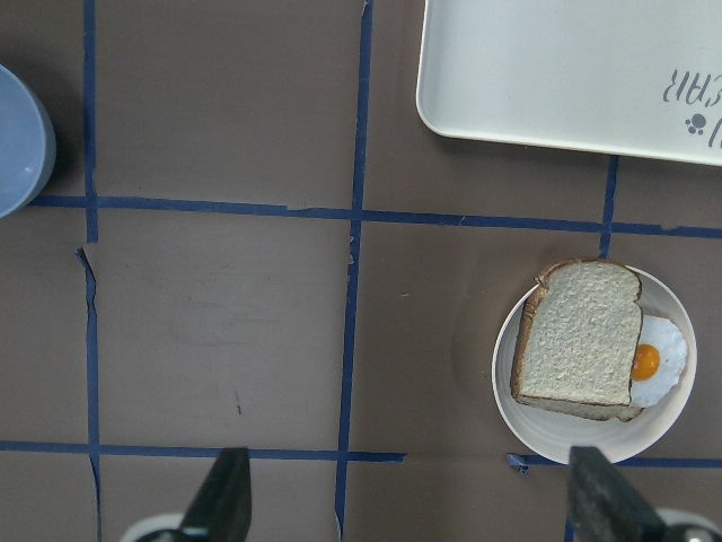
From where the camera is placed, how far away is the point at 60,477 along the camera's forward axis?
0.50 m

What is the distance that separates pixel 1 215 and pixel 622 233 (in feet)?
1.81

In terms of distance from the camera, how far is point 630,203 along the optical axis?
50.0cm

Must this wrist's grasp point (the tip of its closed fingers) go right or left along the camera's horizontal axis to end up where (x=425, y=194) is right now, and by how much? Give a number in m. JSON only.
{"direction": "right", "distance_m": 0.045}

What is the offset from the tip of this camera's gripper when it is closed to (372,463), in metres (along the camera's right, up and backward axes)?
(-0.004, -0.132, -0.361)

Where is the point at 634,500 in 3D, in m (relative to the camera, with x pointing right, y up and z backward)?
(0.060, -0.050, -0.115)

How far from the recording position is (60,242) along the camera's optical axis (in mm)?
474

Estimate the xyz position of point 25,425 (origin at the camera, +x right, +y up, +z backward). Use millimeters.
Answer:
(-322, -144, -495)

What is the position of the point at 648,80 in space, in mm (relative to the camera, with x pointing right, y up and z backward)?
(263, 178, -483)

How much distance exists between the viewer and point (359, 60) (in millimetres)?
467

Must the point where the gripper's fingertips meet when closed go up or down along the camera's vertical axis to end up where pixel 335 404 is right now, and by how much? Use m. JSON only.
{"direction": "down", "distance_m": 0.071}

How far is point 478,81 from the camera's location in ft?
1.55

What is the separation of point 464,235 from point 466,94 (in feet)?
0.42

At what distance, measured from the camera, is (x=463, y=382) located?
0.52 meters

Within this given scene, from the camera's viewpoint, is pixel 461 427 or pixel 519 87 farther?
pixel 461 427

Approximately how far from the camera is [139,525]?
1.693ft

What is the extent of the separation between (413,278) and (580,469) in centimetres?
36.3

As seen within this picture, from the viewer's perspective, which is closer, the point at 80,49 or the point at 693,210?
the point at 80,49

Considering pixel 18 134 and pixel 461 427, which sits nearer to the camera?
pixel 18 134

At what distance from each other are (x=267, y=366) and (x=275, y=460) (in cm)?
9.6

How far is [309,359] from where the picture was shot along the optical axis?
50.3 centimetres

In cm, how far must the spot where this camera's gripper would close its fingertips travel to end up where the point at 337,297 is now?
33.9

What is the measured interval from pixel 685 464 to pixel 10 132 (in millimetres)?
720

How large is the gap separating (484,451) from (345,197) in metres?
0.29

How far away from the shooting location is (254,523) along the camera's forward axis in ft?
1.72
